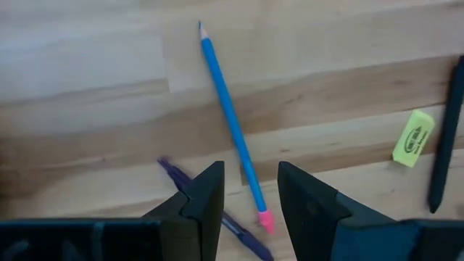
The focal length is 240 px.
the yellow eraser seen at [421, 123] distance from lens:
215 mm
physical length of the yellow eraser seen at [421, 123]:
50 mm
the blue pencil seen at [264, 214] range from camera:
211 mm
